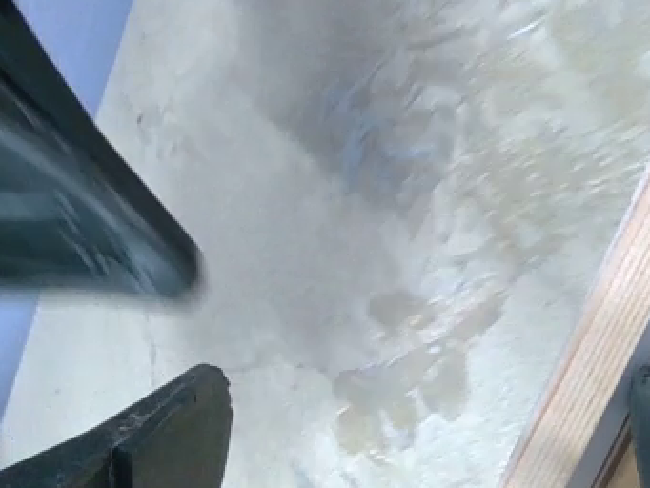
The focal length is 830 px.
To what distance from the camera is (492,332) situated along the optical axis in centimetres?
19.4

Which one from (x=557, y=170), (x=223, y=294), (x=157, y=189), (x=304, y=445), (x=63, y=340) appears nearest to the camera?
(x=557, y=170)

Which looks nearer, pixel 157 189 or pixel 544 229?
pixel 544 229

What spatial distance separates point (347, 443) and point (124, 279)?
0.080 meters

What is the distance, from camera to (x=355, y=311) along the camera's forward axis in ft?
0.793

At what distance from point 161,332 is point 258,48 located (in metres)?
0.124

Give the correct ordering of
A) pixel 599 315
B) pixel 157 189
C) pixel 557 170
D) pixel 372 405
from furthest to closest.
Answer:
pixel 157 189
pixel 372 405
pixel 557 170
pixel 599 315

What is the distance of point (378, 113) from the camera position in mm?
245

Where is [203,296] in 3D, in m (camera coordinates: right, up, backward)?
(-0.046, -0.021, -0.326)

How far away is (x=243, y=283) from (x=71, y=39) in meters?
0.241

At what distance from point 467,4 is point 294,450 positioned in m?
0.142

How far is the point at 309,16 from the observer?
285 mm

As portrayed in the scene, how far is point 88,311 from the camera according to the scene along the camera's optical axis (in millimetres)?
430

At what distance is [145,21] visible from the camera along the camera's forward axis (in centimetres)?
41.1

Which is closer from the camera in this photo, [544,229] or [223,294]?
[544,229]

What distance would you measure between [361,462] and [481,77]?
0.361ft

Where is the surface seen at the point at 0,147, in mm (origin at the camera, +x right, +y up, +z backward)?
(-71, 21, -197)

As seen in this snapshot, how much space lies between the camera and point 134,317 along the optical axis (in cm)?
37.9

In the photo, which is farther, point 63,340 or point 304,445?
point 63,340

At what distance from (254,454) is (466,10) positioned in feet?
0.515

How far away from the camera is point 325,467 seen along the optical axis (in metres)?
0.245

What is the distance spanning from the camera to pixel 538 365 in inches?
7.14

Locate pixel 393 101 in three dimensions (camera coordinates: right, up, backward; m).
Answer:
(0.020, 0.040, -0.240)
